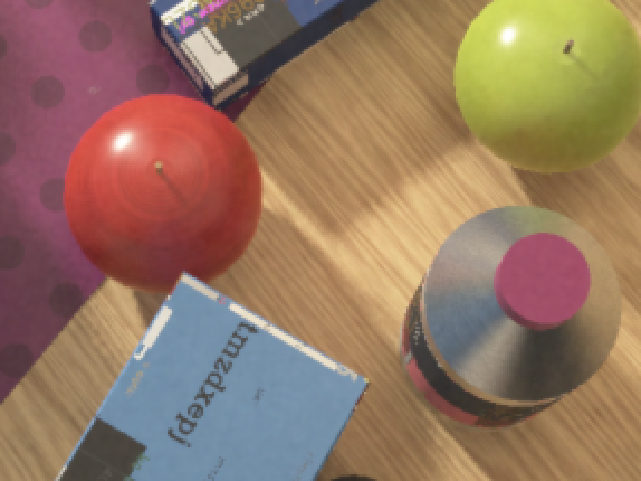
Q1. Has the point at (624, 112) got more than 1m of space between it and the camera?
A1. No

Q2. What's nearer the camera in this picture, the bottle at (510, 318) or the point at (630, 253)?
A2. The bottle at (510, 318)

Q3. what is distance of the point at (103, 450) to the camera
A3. 0.521m

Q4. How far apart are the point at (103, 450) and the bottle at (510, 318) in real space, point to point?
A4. 0.146m

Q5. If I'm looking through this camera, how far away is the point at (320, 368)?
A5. 0.529m

